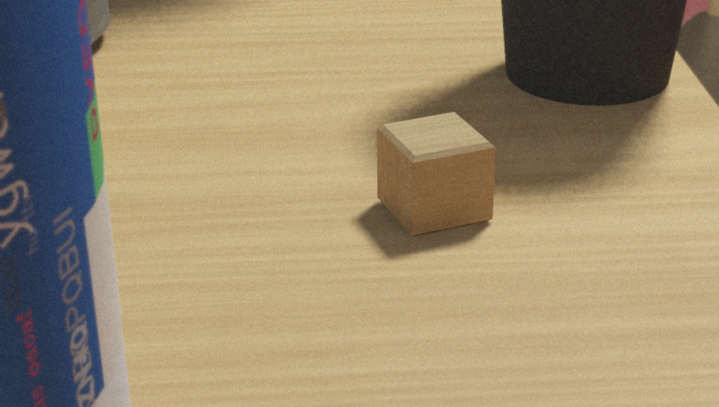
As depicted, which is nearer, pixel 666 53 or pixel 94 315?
pixel 94 315

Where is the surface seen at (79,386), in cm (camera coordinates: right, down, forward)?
(-4.0, 2.6, 18.9)

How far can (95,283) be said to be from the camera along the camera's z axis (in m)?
0.191

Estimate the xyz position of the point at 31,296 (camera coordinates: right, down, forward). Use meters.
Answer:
(-0.044, 0.012, 0.175)

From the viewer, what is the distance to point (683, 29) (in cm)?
177.4

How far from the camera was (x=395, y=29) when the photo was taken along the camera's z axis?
449 millimetres

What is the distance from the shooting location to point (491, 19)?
456 mm

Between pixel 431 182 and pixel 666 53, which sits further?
pixel 666 53

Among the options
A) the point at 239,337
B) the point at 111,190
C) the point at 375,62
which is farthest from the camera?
the point at 375,62

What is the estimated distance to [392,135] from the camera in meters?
0.320

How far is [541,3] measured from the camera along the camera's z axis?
1.241ft

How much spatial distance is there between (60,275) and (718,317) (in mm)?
161

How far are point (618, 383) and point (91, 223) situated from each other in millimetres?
124

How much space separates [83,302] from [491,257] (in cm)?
14.2

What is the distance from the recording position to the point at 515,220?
0.327 m

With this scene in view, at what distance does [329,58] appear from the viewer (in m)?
0.425

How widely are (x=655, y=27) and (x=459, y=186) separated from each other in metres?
0.099
